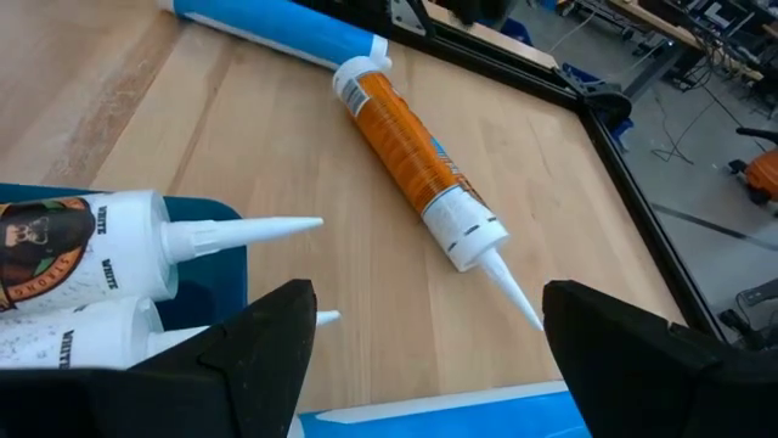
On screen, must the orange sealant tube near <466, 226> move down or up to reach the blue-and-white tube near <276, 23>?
Up

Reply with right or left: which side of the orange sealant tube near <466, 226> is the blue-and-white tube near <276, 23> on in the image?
Left

